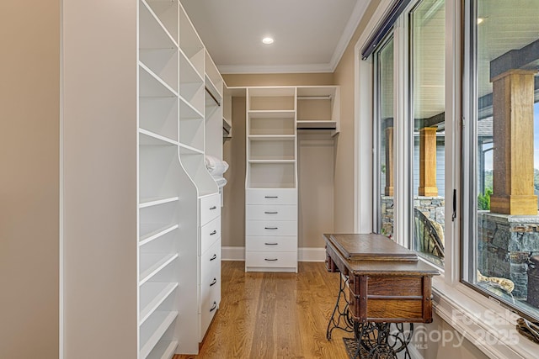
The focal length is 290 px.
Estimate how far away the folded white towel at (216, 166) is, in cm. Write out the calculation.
Endpoints: (205, 165), (228, 165)
Physical size ≈ 21.8 cm
Size in pixels = 228 − 205 = 23 px
Distance = focal length × physical size ÷ size in pixels = 290 × 21.8 ÷ 23 = 274.9 cm
